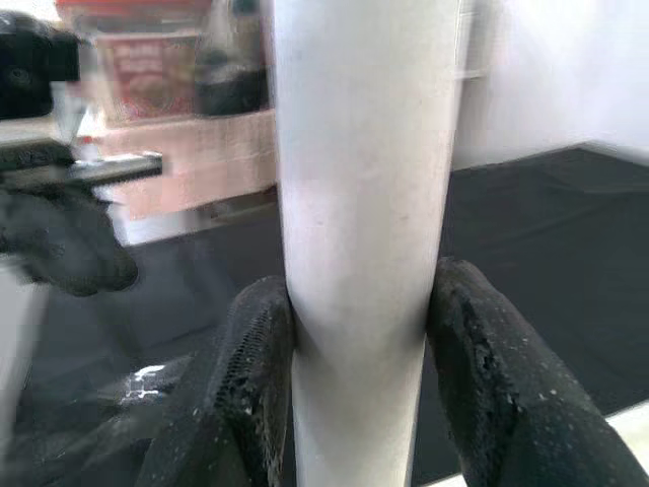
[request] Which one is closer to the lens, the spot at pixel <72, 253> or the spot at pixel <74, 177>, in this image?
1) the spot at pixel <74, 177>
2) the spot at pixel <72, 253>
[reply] 2) the spot at pixel <72, 253>
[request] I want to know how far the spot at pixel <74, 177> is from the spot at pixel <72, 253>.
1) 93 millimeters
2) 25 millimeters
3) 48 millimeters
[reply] 3) 48 millimeters
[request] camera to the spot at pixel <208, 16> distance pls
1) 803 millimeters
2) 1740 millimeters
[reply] 1) 803 millimeters
